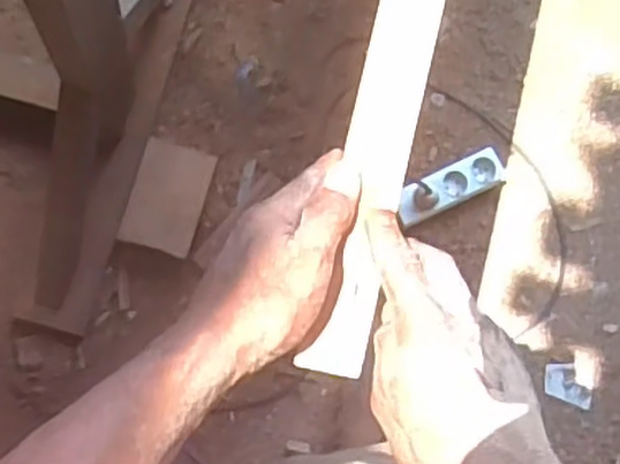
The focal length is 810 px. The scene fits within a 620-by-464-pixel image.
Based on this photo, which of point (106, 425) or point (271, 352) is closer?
point (106, 425)

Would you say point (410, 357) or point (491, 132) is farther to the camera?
point (491, 132)

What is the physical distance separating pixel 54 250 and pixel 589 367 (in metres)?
0.840

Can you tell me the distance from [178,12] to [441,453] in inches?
40.73

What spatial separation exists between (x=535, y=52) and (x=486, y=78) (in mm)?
108

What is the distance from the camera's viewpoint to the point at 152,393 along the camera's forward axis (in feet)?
1.193

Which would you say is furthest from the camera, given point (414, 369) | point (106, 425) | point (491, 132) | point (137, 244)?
point (491, 132)

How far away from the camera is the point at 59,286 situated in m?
1.145

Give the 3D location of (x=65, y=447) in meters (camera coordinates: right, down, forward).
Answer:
(-0.104, 0.091, 0.344)

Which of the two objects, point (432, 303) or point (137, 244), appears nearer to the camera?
point (432, 303)

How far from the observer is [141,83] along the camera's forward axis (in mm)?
1233

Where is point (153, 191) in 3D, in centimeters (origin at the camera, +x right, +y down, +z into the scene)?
(-23.3, -6.0, 120.7)

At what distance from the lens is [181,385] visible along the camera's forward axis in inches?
14.71

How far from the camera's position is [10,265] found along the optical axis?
3.853ft

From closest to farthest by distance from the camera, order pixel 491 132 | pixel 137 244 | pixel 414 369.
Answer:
pixel 414 369 < pixel 137 244 < pixel 491 132

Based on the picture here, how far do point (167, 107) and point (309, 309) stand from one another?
2.953 feet

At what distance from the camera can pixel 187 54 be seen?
1.276 metres

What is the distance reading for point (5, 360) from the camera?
117.2 centimetres

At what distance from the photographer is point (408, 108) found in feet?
1.540

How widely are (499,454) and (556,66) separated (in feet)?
3.670

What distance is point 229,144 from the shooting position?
1265mm

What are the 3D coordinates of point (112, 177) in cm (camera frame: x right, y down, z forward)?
(-29.3, -8.0, 120.0)

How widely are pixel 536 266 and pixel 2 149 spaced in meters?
0.851
